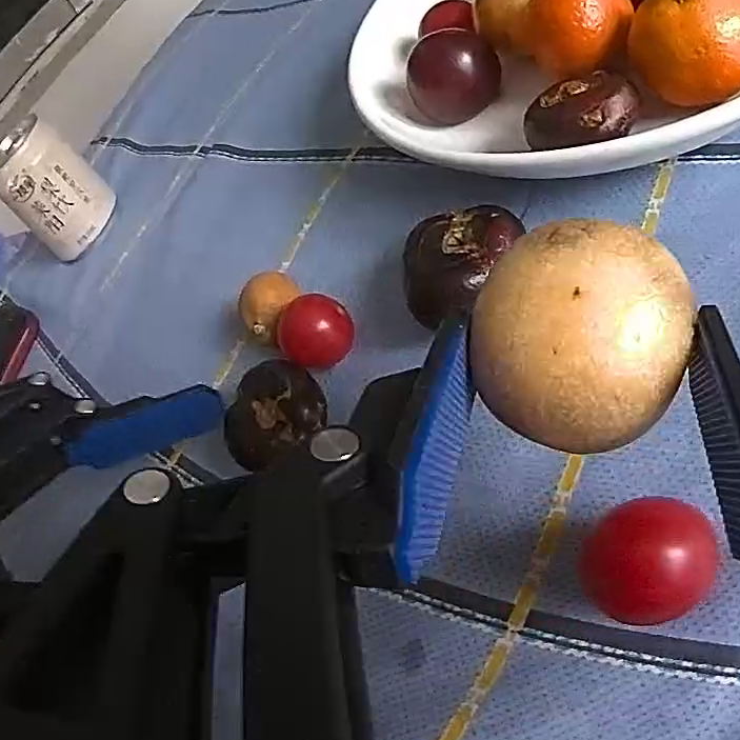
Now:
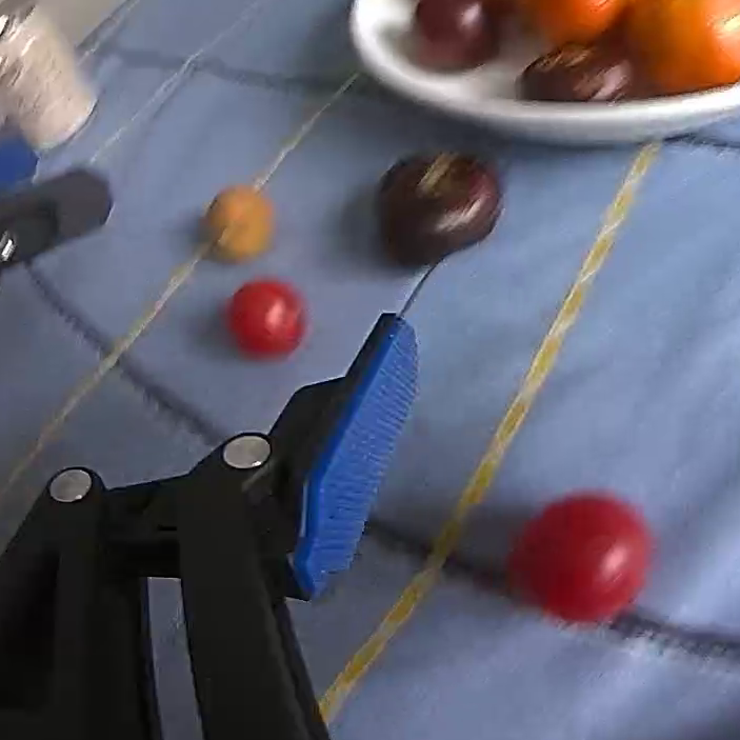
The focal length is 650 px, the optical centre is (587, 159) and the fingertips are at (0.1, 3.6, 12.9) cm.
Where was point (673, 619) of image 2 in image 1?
out of view
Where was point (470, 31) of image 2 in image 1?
[468, 76]
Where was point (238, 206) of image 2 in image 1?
[268, 292]
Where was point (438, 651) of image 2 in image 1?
[530, 706]
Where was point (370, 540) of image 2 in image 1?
[453, 600]
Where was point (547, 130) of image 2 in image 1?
[562, 165]
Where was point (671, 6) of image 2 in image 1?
[666, 17]
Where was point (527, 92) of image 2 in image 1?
[535, 130]
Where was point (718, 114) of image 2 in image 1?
[732, 121]
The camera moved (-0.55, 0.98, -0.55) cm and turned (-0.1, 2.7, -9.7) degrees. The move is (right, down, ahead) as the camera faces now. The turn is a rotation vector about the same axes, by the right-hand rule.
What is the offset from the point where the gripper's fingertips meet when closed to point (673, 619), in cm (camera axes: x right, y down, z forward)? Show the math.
Match in image 1: out of view, so can't triangulate
Estimated depth ≈ 12.4 cm
Right of the camera ≈ 2.0 cm
Down from the camera ≈ 10.8 cm
From the fingertips = (right, down, depth) - fingertips = (2.0, 10.8, 12.4) - (0.1, 3.6, 12.9) = (1.9, 7.2, -0.5) cm
Between the fingers? no
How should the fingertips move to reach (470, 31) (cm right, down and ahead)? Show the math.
Match in image 1: (468, 76)
Lens distortion: too large to triangulate
Estimated depth ≈ 26.2 cm
Right of the camera ≈ -4.8 cm
Down from the camera ≈ -5.3 cm
From the fingertips = (right, down, depth) - fingertips = (-4.8, -5.3, 26.2) - (0.1, 3.6, 12.9) = (-4.9, -8.9, 13.3) cm
Between the fingers? no
